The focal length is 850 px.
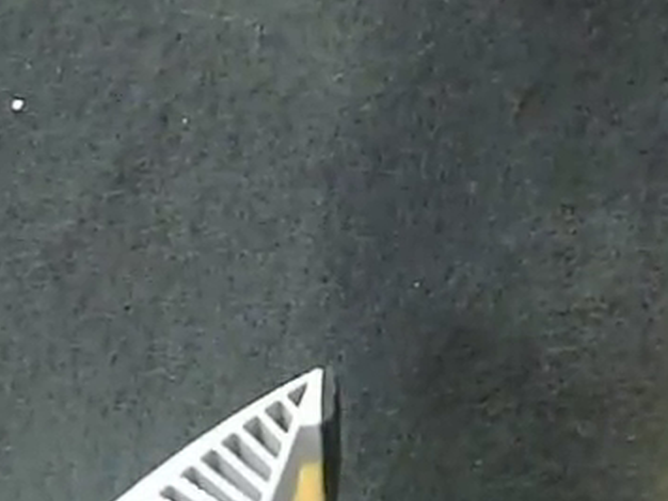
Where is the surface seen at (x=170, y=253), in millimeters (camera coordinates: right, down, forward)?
(-31, 1, 162)

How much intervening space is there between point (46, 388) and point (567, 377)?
0.099 metres

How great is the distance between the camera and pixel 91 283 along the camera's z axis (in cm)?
16.7

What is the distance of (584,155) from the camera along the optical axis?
140mm

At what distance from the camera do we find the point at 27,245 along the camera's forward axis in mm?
172

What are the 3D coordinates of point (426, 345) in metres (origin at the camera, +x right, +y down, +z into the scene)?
(0.016, 0.016, 0.146)

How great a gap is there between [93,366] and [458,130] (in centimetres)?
8.2

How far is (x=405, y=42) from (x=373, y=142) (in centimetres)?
1.8

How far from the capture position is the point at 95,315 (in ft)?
0.545

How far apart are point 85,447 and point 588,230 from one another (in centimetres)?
10.1

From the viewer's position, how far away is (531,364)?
0.460 feet

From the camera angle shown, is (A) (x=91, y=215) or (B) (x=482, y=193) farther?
(A) (x=91, y=215)

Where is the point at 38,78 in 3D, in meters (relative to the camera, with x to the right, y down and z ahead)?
(-0.058, -0.034, 0.173)

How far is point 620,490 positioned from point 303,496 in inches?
2.17

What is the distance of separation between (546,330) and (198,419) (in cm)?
6.5

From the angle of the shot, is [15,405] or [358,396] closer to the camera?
[358,396]

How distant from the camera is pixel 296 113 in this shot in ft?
0.511

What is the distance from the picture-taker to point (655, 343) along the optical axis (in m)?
0.134

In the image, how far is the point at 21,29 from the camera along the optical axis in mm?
175

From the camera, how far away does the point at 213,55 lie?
6.36 inches

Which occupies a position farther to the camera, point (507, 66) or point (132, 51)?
point (132, 51)
